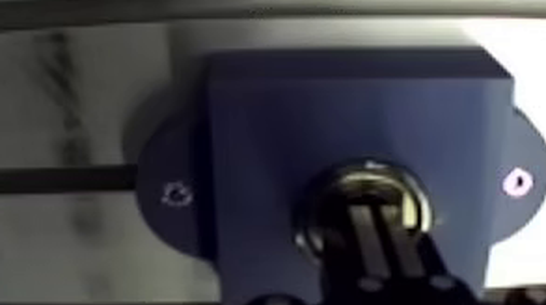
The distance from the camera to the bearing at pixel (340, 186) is 174 mm.
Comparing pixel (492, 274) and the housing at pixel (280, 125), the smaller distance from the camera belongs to the housing at pixel (280, 125).
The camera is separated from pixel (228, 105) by 169 mm.
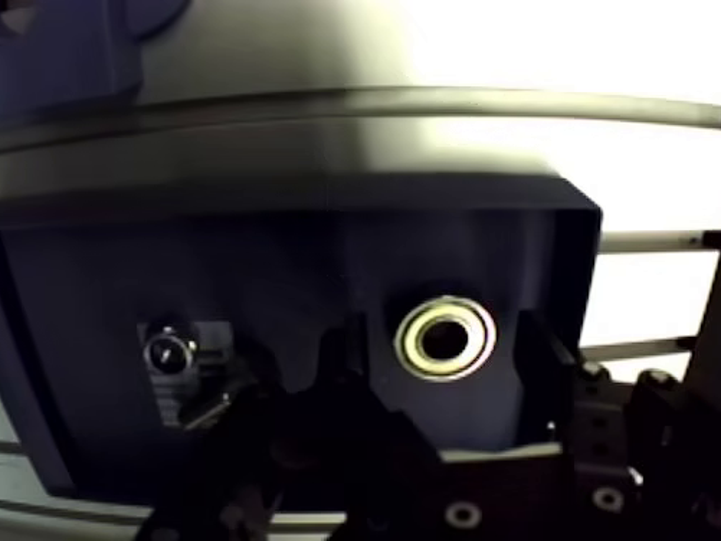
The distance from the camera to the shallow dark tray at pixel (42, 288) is 183 mm.
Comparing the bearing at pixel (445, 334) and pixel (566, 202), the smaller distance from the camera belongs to pixel (566, 202).
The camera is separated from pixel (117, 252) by 178 mm.
